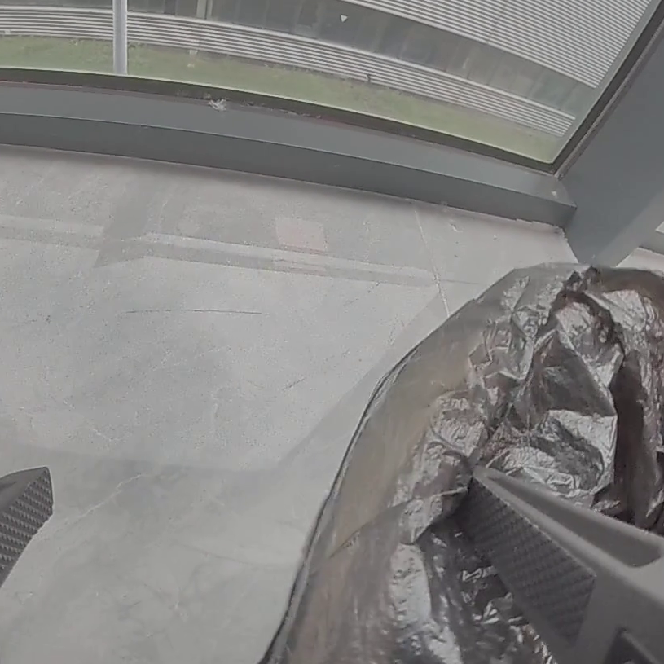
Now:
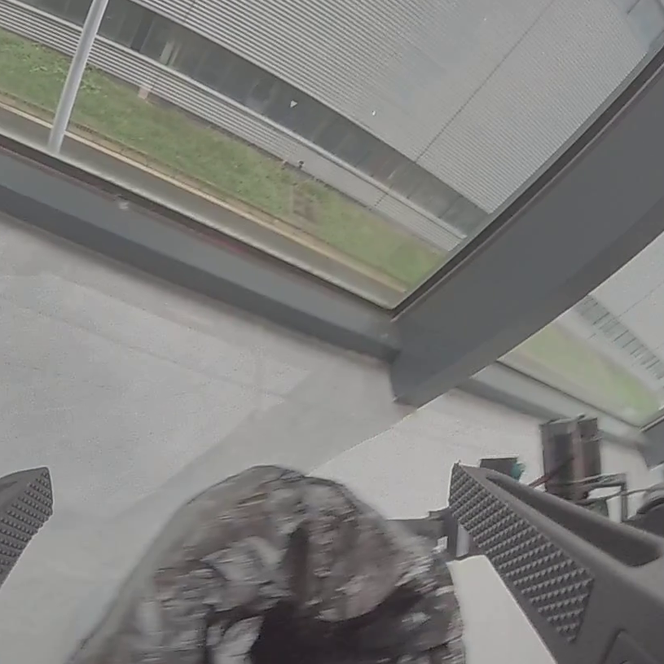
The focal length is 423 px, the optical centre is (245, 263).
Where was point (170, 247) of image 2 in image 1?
[287, 138]
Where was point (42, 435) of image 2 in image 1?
[197, 389]
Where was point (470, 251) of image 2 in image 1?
[625, 71]
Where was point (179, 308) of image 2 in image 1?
[316, 207]
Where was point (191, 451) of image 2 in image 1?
[381, 370]
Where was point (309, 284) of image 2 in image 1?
[453, 151]
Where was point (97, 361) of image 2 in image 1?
[239, 286]
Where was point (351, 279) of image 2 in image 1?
[498, 135]
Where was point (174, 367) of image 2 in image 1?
[332, 273]
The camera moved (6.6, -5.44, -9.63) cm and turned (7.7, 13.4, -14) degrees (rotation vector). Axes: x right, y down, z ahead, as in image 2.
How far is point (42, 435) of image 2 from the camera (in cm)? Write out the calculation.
Same point in image 1: (197, 389)
Lens distortion: too large to triangulate
Estimated depth ≈ 38.4 cm
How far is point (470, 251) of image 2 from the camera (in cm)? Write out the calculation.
Same point in image 1: (625, 71)
Lens distortion: too large to triangulate
Estimated depth ≈ 64.3 cm
